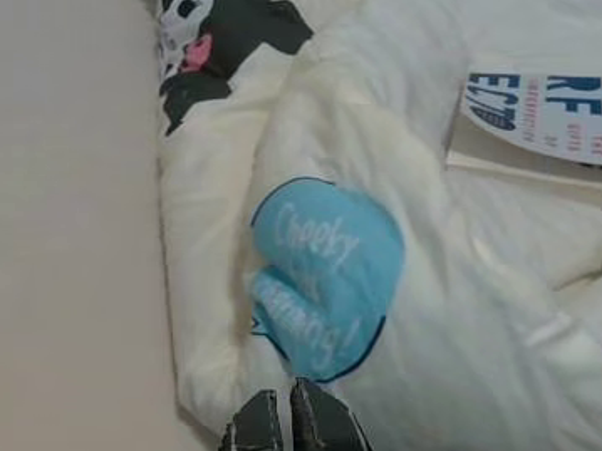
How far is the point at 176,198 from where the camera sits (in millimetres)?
429

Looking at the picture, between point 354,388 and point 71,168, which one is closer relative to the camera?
point 354,388

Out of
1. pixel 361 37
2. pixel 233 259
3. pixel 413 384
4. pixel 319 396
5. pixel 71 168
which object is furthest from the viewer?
pixel 71 168

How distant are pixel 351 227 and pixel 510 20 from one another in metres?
0.414

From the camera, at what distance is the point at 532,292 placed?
0.862 feet

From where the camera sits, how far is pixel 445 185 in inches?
10.87

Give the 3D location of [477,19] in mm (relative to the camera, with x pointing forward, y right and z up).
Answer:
(616, 146, 172)

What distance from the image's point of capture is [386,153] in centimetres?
28.4

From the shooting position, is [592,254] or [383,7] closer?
[592,254]

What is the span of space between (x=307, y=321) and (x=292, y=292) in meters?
0.018

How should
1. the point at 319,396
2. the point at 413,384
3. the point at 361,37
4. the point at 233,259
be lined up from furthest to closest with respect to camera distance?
the point at 361,37, the point at 233,259, the point at 413,384, the point at 319,396

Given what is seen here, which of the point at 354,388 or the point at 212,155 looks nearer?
the point at 354,388

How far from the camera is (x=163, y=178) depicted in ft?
1.510

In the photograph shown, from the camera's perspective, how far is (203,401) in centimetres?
32.5

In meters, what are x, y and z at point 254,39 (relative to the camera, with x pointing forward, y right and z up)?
(0.525, -0.036, 0.137)

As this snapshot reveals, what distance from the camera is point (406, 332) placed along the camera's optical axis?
258 millimetres

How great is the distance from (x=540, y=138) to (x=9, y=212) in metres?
0.366

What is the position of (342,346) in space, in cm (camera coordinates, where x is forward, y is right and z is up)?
(26.5, 1.6, -4.7)

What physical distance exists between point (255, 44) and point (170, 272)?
20.3cm

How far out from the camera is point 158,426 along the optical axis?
350 millimetres

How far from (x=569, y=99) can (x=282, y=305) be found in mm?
350

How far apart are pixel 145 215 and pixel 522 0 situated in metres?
0.381

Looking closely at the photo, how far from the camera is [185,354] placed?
1.154ft
